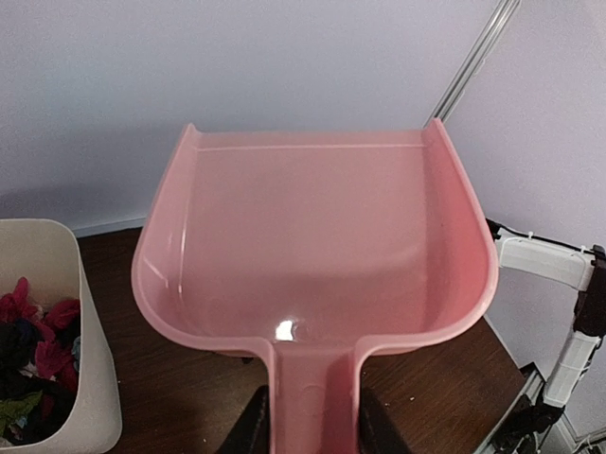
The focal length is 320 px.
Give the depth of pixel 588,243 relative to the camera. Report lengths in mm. Around 549 millimetres.
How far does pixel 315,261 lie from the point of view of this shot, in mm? Around 144 millimetres.
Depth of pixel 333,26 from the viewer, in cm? Around 48.6 centimetres.
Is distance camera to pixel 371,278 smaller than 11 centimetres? No.
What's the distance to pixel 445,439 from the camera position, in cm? Around 49.2 centimetres.
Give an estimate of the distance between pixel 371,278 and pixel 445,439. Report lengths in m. Around 0.562 metres.
